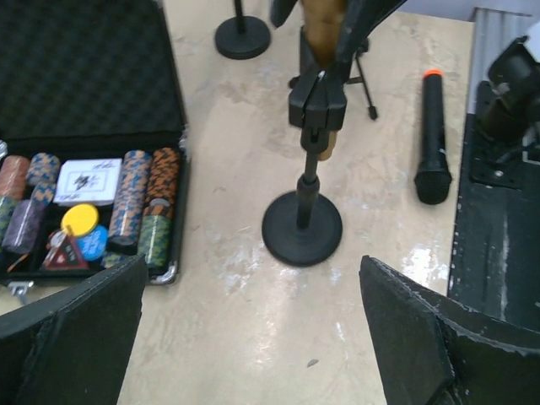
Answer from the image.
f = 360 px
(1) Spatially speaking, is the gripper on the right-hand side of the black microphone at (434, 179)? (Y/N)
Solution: N
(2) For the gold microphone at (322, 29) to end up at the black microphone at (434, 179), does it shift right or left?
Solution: right
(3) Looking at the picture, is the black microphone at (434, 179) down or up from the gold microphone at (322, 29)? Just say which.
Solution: down
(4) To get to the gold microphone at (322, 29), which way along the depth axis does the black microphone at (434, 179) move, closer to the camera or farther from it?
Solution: closer
